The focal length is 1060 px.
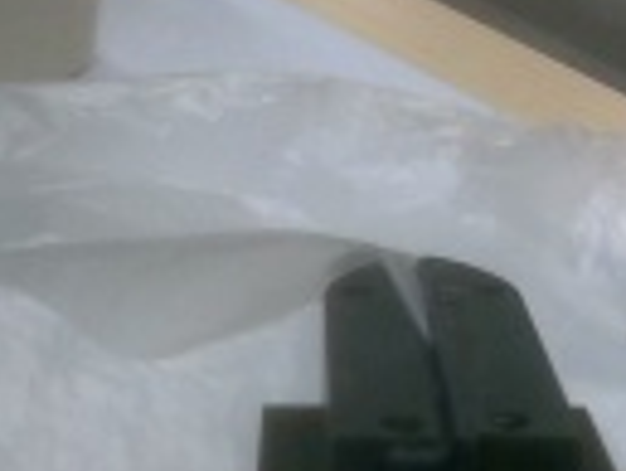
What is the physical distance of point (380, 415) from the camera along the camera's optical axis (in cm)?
8.3

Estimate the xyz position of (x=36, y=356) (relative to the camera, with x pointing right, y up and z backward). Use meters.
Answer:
(-0.078, -0.034, -0.296)

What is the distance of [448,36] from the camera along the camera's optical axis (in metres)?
0.521

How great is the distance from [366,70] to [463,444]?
15.04 inches

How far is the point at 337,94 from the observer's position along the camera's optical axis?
0.307 m

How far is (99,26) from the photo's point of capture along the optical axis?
1.440 ft

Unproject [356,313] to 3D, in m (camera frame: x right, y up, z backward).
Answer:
(0.004, -0.008, -0.107)

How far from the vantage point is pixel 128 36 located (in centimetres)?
43.9

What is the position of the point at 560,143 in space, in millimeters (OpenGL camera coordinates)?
(79, 29, -336)

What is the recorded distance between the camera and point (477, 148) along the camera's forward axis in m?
0.314

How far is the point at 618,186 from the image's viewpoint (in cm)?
33.6

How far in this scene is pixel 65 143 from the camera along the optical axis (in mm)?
281

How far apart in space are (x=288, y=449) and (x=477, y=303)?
31 millimetres

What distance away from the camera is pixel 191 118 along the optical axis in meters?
0.295
